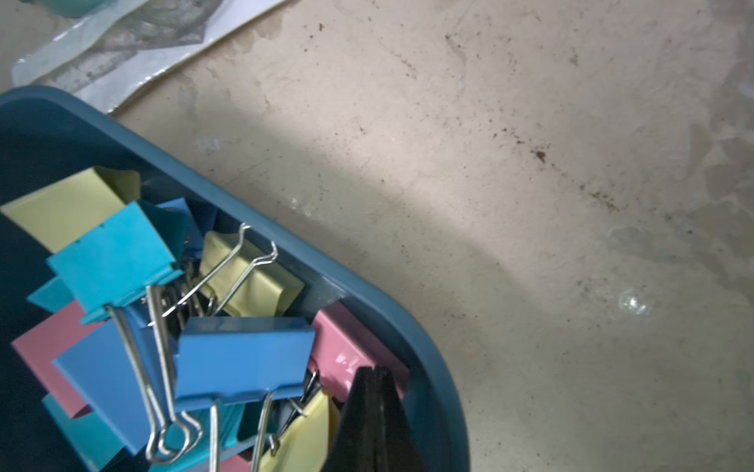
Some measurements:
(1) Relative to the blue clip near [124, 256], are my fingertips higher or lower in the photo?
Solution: In the photo, the fingertips appear lower than the blue clip near [124, 256].
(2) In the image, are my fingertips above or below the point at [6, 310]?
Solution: The fingertips appear below the point at [6, 310] in the image.
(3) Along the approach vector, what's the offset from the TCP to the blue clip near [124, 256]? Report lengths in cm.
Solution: Something like 3.5 cm.
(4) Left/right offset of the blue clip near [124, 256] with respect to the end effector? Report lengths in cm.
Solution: Probably 10.9 cm to the left.
